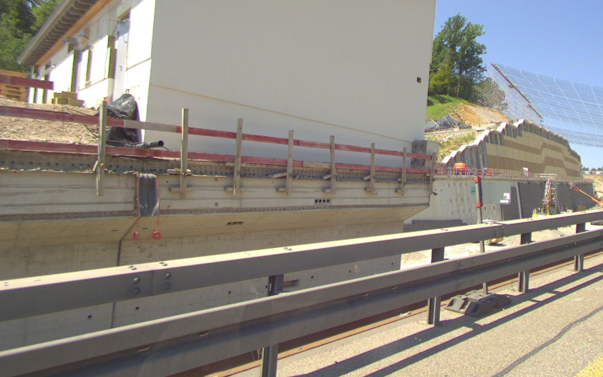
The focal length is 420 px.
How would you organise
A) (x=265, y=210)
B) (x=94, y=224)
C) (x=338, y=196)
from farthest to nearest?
(x=338, y=196) > (x=265, y=210) > (x=94, y=224)

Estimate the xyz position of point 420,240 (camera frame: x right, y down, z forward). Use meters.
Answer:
(14.45, 6.09, 50.46)

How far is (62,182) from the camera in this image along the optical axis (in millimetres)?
7854

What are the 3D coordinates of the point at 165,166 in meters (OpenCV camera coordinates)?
(-2.82, -0.46, 9.00)

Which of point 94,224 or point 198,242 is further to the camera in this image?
point 198,242

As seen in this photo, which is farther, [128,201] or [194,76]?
[194,76]

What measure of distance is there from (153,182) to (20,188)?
2.13 metres

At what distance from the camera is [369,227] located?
14.5 m

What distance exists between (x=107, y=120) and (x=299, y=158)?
5.18 metres

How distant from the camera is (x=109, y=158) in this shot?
8.30 m

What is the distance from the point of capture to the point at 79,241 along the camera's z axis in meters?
8.99

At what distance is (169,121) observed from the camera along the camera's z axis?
31.2 ft

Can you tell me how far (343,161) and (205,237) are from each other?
4716 millimetres

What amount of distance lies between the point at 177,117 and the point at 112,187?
2127mm

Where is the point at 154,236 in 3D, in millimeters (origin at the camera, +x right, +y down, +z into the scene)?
(-2878, 897, 8503)

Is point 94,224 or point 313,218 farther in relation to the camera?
point 313,218

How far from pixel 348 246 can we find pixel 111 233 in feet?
24.5

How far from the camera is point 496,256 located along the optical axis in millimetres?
37947

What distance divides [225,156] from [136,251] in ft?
9.36

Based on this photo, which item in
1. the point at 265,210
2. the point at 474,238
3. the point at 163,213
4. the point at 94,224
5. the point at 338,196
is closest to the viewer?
the point at 94,224

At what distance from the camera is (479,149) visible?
76.3 metres

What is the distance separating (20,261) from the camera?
8501 millimetres

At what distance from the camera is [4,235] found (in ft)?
25.6
